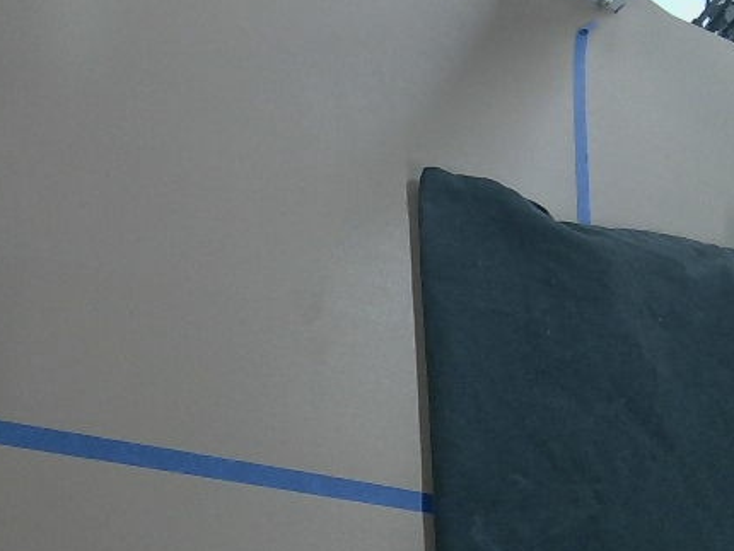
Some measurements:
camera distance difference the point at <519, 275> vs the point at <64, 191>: 9.4 centimetres
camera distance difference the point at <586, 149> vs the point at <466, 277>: 8.7 centimetres
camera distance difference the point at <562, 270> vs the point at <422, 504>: 9.3 centimetres
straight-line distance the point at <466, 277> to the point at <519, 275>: 3.7 centimetres
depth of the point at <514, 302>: 45.9 centimetres
